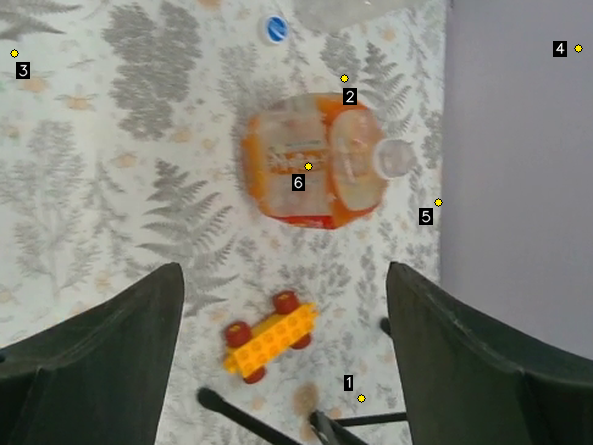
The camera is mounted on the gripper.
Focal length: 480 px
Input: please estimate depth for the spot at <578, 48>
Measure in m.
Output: 0.530 meters
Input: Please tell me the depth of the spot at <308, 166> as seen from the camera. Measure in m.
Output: 0.409 meters
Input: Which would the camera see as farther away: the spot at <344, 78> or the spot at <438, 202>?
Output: The spot at <438, 202>
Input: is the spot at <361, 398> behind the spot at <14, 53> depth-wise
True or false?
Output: True
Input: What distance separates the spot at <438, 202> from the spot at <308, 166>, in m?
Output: 0.327 meters
